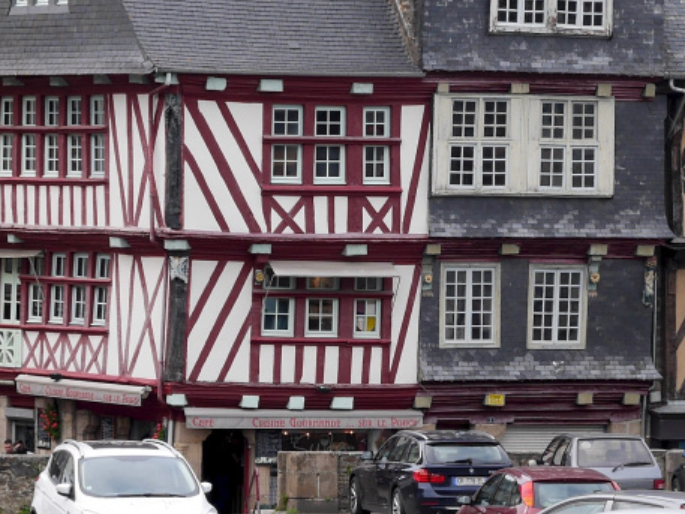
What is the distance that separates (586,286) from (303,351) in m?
4.72

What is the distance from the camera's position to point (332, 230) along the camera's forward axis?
38.1 meters

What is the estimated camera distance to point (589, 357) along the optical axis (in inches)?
1557

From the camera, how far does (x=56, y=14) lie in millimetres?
39293

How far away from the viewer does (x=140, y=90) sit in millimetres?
37753

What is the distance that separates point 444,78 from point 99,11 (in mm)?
5385

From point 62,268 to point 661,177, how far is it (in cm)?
969

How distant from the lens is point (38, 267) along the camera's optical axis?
133 ft

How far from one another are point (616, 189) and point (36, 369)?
383 inches

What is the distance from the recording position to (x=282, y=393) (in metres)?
38.1

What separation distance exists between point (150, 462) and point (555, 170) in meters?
13.3

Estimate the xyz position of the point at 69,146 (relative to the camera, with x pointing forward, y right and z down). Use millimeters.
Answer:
(39491, -4277, -1748)

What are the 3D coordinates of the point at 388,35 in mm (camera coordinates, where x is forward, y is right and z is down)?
(38858, 722, -3460)

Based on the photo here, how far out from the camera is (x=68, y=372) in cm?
3989

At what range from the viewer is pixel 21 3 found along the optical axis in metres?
40.3

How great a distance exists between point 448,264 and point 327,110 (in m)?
3.08

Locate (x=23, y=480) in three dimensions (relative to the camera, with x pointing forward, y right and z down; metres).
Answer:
(36.49, -4.59, 3.21)

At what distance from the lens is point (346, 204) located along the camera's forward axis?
38162 millimetres
